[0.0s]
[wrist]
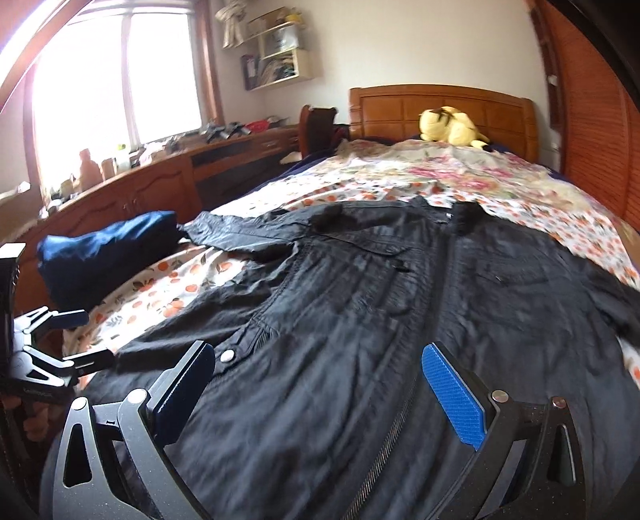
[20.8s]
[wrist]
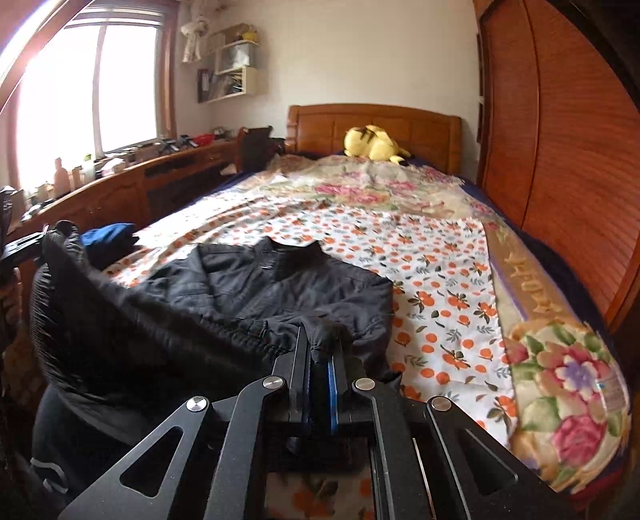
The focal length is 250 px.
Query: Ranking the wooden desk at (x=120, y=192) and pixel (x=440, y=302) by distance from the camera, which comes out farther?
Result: wooden desk at (x=120, y=192)
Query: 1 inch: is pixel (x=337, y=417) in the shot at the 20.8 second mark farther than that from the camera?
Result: Yes
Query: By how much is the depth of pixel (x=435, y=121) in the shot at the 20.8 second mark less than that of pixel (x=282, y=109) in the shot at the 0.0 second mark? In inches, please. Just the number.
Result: 11.6
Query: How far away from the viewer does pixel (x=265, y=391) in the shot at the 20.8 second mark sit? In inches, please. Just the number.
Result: 2.8
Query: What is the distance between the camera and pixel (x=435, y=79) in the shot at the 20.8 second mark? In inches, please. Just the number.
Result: 54.2
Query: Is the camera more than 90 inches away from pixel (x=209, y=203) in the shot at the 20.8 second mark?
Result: No
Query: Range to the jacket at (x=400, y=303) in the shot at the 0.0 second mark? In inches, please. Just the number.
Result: 9.0
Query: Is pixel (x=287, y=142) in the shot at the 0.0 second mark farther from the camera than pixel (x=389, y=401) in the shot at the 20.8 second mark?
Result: Yes
